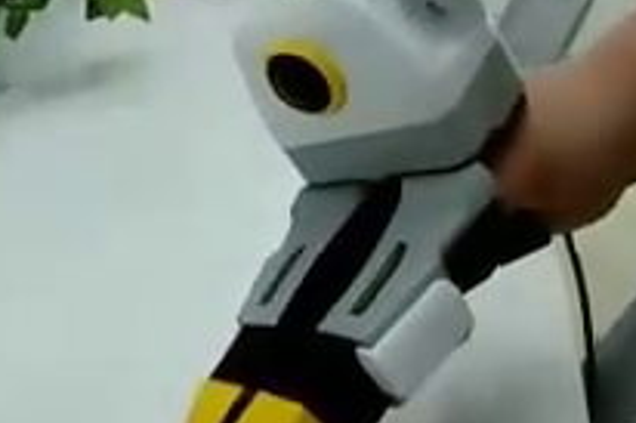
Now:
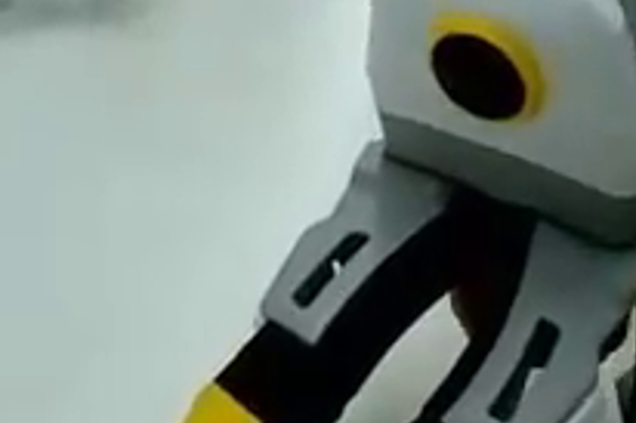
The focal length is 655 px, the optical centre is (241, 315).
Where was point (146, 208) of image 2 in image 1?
[150, 268]
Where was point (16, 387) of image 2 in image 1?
out of view
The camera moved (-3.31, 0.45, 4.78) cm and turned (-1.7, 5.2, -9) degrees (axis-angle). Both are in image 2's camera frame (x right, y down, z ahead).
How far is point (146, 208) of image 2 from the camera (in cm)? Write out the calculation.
Same point in image 1: (150, 268)
Lens distortion: small
With the camera's turn undone = (150, 268) rotated by (1.7, -5.2, 9) degrees = (99, 229)
Shift in x = 99 - 146 = -47 px
Pixels from centre = 99 - 241 = -142 px
Depth = (focal length * move right - pixels from centre * move ahead) / shift = (655 * (-3.31) - (-142) * 4.78) / (-47) = (-2168.05 - (-678.76)) / (-47) = -1489.29 / (-47) = 31.7 cm
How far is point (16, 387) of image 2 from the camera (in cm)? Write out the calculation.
Same point in image 1: out of view, so can't triangulate
Depth by eye ~ 20.6 cm
